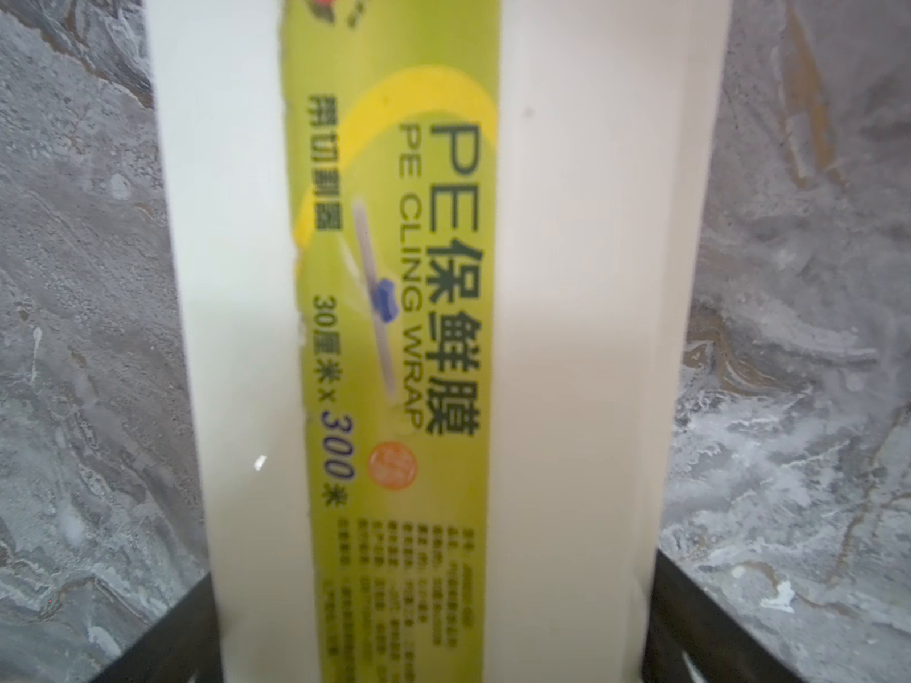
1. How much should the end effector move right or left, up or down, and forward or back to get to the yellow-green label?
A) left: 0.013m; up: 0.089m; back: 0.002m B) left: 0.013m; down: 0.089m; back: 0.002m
A
